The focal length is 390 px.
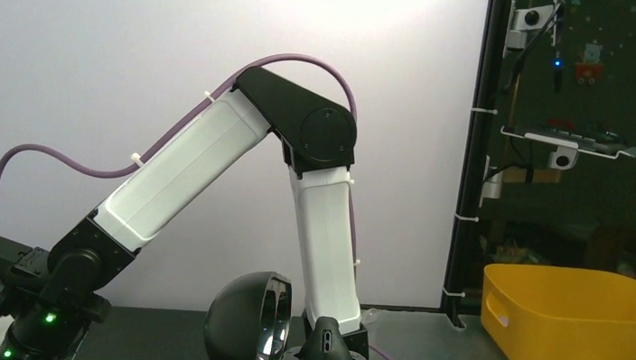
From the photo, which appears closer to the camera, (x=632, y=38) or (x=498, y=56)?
(x=498, y=56)

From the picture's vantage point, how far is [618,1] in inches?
31.41

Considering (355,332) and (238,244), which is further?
(238,244)

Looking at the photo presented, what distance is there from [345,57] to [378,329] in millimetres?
499

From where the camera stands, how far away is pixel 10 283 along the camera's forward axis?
0.345 metres

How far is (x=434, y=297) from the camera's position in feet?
2.621

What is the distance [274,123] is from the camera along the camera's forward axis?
1.174ft

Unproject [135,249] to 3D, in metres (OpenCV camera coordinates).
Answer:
(-0.171, 0.065, 0.363)

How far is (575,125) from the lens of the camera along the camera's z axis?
832mm

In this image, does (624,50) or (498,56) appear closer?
(498,56)

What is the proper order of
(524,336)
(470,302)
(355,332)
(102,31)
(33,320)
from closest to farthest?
(33,320) < (355,332) < (524,336) < (102,31) < (470,302)

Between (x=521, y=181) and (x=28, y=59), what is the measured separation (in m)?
0.924

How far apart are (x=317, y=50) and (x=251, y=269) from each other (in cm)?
42.7

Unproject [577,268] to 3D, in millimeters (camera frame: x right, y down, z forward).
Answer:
(518, 177, 772)

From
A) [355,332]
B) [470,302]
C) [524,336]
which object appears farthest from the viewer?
[470,302]

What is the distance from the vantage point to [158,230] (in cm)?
37.2

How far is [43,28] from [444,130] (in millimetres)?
720

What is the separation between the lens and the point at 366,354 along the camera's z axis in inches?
17.29

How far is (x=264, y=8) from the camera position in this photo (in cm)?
67.6

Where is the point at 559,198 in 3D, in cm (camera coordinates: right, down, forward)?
(51.7, 4.1, 83.3)

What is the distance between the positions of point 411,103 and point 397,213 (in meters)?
0.210

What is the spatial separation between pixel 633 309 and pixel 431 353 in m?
0.409

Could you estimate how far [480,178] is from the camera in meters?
0.740
